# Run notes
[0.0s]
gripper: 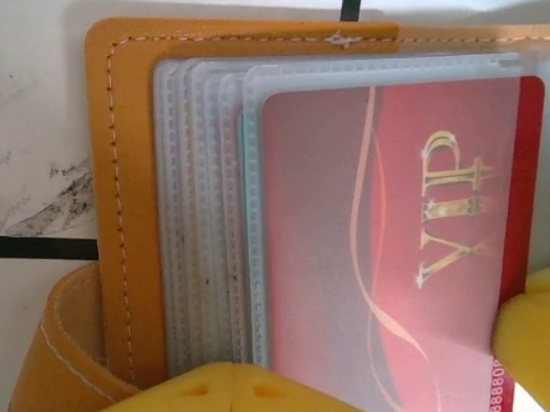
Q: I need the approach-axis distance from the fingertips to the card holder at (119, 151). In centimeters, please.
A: 1.1 cm
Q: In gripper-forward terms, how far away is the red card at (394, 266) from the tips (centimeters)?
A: 1.0 cm
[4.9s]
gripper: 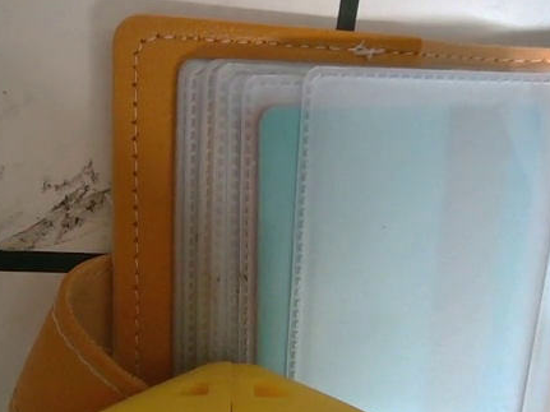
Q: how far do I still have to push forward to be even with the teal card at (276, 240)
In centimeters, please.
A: 0.7 cm
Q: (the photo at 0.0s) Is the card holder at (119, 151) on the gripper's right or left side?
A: left
